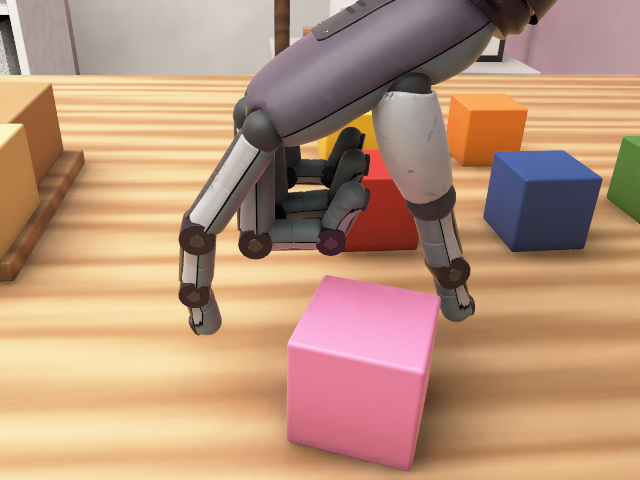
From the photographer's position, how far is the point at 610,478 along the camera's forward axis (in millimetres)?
250

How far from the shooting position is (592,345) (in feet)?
1.080

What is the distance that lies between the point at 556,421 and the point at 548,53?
9.262 feet

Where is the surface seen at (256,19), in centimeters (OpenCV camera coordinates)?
(-28.3, -98.2, 267.4)

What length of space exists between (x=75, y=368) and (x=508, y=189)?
0.297 metres

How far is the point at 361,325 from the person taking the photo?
0.811 ft

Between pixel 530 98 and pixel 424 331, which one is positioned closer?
pixel 424 331

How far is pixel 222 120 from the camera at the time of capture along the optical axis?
2.181 feet

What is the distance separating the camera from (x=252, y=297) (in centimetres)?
36.1

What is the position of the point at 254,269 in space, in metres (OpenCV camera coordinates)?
(-0.042, 0.019, 0.389)

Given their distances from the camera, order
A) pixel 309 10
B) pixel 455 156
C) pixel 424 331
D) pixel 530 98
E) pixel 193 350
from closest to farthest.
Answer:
pixel 424 331
pixel 193 350
pixel 455 156
pixel 530 98
pixel 309 10

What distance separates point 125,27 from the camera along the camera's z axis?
262.4 centimetres

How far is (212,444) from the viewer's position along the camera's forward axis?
0.260m

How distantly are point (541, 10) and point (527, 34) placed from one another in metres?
2.970

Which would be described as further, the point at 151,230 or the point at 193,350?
the point at 151,230

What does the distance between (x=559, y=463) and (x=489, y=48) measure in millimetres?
1648

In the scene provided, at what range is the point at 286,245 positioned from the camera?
0.930 ft

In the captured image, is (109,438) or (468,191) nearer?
(109,438)

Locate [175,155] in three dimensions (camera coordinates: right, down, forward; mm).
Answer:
(-136, -80, 566)

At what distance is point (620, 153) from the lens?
1.586ft

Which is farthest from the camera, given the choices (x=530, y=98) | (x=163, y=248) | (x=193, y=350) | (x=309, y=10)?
(x=309, y=10)

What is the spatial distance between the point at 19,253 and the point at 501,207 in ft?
1.064

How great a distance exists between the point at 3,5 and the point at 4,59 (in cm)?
16.1
